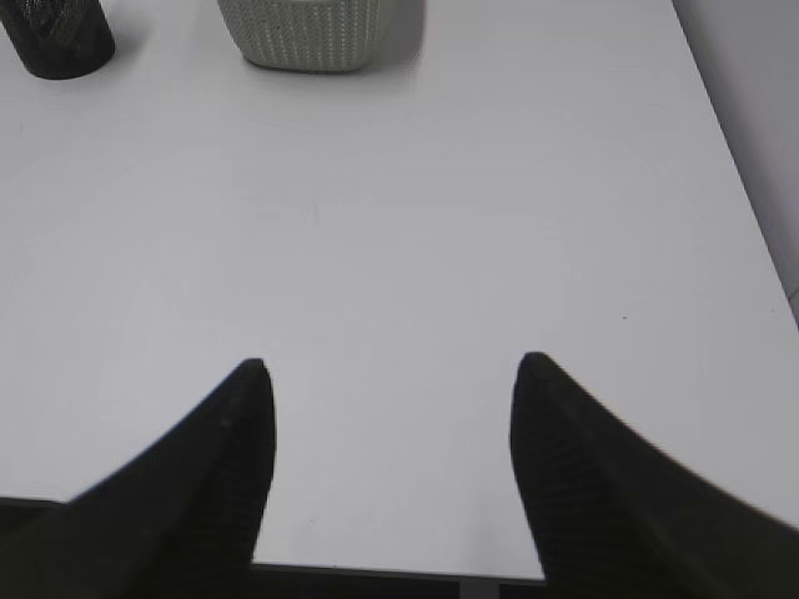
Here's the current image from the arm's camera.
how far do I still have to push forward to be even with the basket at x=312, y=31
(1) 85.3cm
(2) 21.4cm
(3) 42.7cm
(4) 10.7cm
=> (3)
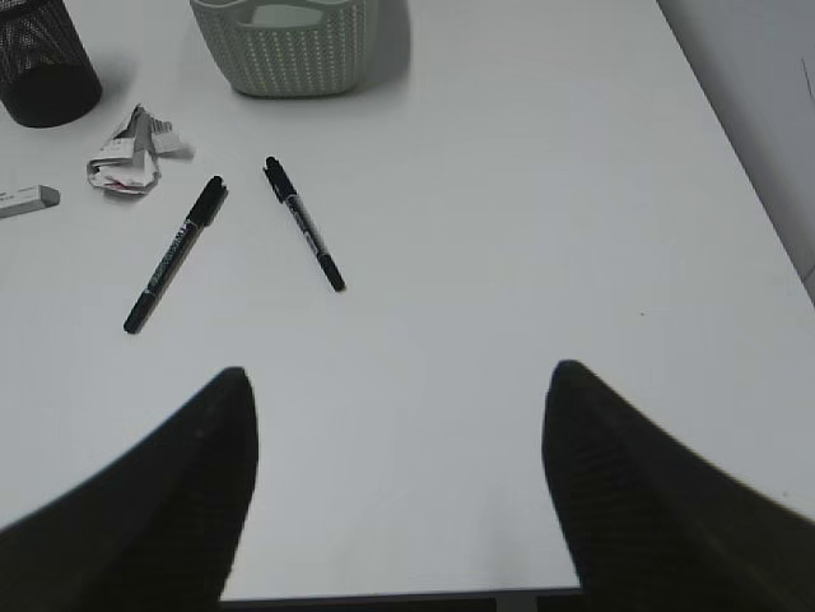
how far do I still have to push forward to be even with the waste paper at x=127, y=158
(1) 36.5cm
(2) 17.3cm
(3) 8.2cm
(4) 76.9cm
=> (1)
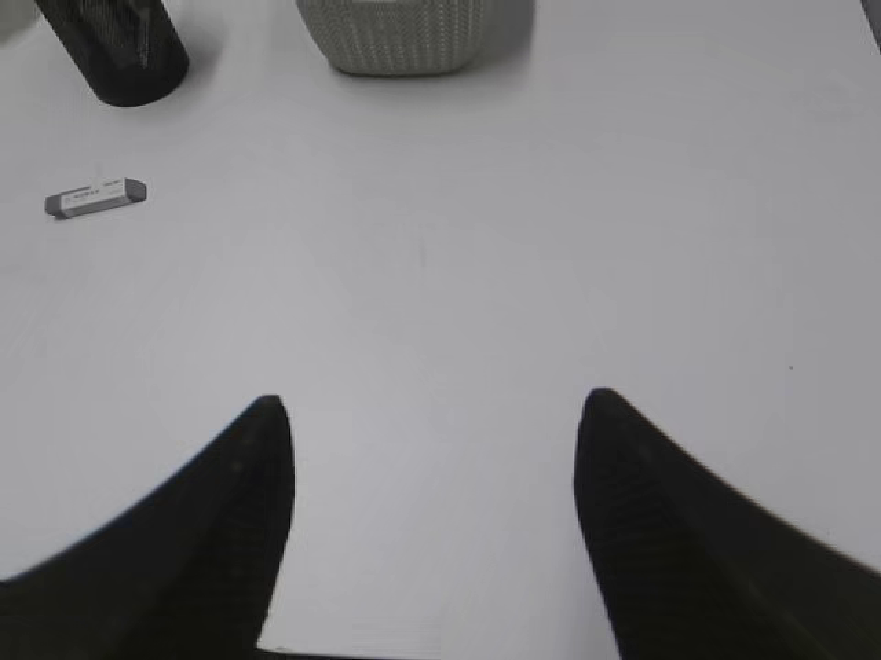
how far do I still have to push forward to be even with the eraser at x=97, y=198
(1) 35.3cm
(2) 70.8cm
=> (1)
